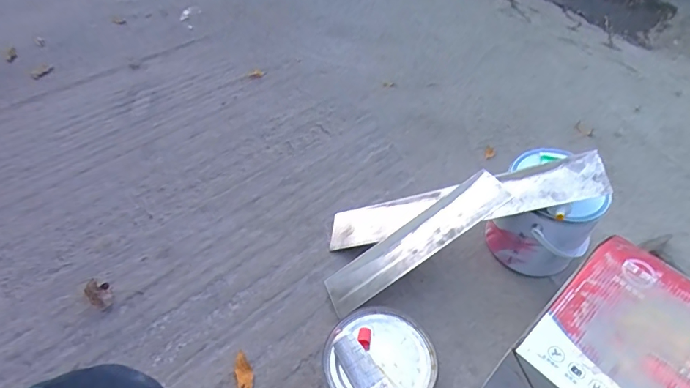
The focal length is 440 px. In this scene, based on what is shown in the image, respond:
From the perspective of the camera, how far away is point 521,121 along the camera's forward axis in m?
1.09

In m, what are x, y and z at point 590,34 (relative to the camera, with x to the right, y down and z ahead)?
(0.790, -0.516, 1.413)

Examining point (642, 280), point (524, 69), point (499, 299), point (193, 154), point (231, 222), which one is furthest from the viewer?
point (524, 69)

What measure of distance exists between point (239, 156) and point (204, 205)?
0.516 feet

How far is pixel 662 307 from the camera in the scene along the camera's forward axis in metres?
0.56

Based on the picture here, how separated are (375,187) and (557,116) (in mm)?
531

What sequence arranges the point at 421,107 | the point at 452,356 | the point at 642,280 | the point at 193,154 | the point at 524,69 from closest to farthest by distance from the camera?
the point at 642,280, the point at 452,356, the point at 193,154, the point at 421,107, the point at 524,69

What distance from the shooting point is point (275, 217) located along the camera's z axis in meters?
0.89

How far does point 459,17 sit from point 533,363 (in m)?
1.28

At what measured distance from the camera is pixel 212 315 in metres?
0.74

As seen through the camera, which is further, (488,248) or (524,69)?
(524,69)

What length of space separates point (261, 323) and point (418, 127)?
61.6cm

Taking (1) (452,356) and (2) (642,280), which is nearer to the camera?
(2) (642,280)

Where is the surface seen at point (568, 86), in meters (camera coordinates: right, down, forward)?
(0.609, -0.294, 1.194)

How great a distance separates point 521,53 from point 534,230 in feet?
2.64

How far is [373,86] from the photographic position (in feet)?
3.86

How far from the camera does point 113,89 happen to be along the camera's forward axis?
1.20 meters

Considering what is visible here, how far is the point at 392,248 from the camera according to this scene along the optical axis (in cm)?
75.1

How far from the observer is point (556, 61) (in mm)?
1271

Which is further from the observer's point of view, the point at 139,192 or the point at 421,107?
the point at 421,107

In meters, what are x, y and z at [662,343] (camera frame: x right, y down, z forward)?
(0.383, 0.181, 0.529)

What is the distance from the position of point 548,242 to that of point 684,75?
93.0 cm

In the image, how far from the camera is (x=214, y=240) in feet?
2.75
